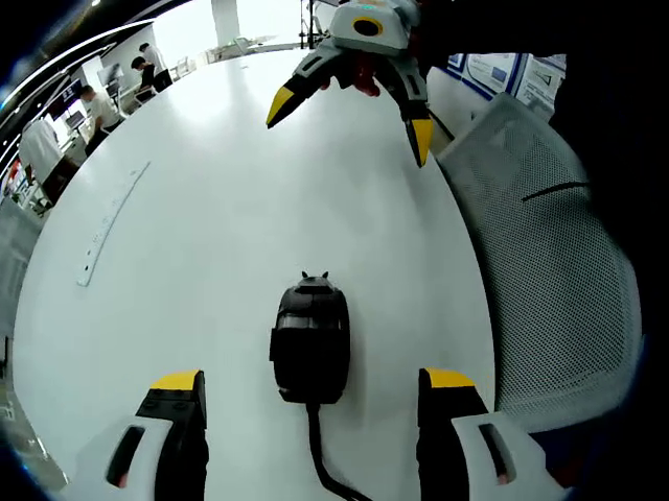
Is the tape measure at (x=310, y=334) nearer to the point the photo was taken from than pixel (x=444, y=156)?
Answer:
yep
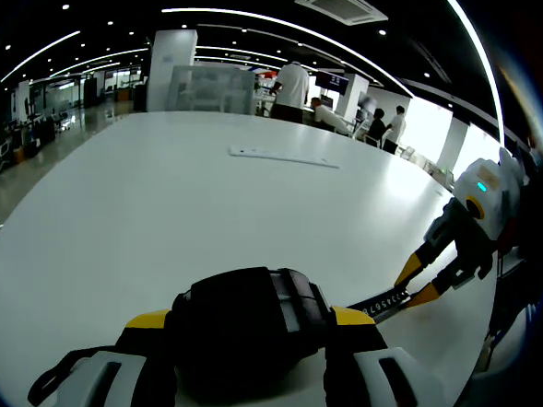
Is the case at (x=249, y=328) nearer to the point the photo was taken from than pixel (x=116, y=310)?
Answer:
yep
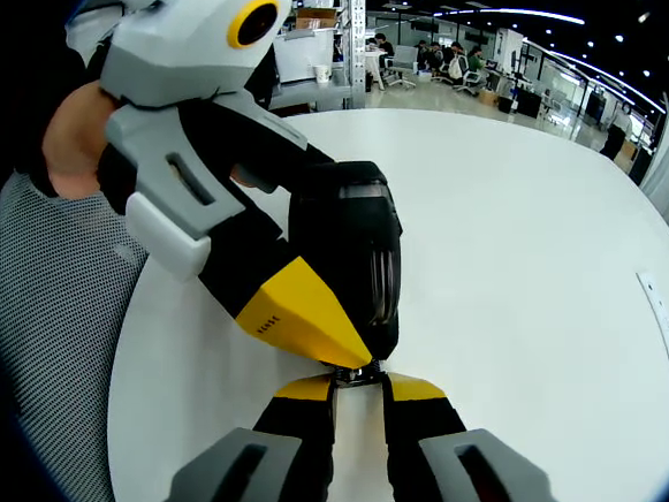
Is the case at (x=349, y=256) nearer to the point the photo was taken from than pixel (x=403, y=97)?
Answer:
yep
